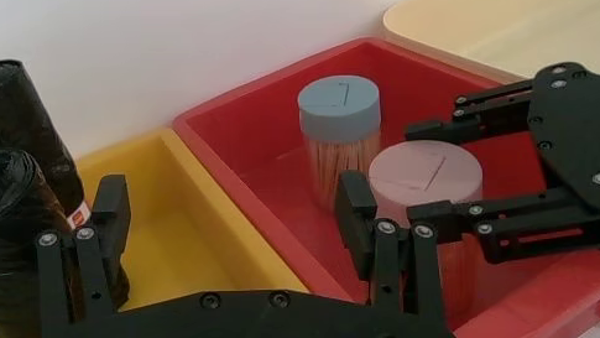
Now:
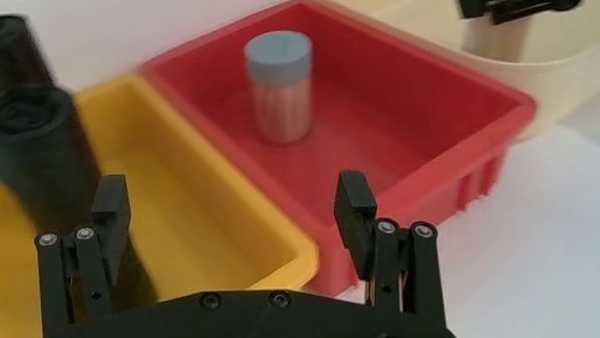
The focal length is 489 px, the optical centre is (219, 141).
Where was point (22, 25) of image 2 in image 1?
[16, 71]
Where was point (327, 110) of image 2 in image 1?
hidden
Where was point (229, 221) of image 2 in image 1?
hidden
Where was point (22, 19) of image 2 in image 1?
[18, 65]
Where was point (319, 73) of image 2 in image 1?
[390, 125]
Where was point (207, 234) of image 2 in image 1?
hidden
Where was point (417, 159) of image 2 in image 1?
hidden
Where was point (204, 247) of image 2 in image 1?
out of view
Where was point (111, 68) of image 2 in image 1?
[140, 121]
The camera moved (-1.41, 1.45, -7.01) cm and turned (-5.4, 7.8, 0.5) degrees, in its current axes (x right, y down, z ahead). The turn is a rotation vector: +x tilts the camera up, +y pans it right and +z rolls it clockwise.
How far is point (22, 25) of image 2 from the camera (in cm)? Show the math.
Same point in image 1: (16, 71)
Lens distortion: small
Without the rotation = (16, 71) rotated by (5.4, -7.8, -0.5) degrees = (-73, 19)
Disparity in x = -73 - 22 = -95 px
Pixels from centre = -73 - 219 = -292 px
Depth = (focal length * move right - pixels from centre * move ahead) / disparity = (489 * (-1.41) - (-292) * (-7.01)) / (-95) = (-689.49 - 2046.92) / (-95) = -2736.41 / (-95) = 28.8 cm
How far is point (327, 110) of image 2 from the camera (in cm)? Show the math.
Same point in image 1: hidden, so can't triangulate
Depth by eye: about 45.2 cm
